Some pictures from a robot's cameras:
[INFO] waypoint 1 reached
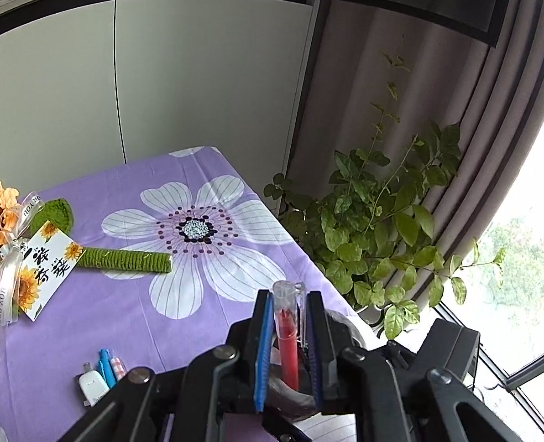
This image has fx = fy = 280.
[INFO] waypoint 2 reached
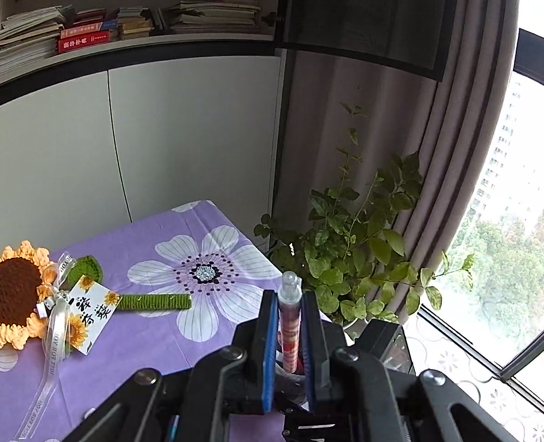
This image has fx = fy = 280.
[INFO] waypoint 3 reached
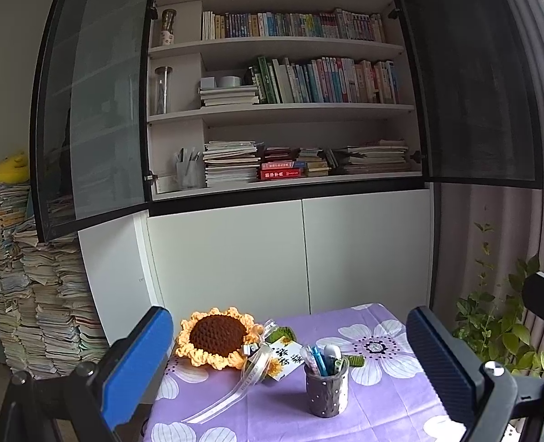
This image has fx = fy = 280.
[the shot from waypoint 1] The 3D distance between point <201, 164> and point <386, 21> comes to 576 millimetres.
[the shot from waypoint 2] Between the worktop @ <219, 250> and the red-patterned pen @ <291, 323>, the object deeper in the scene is the worktop.
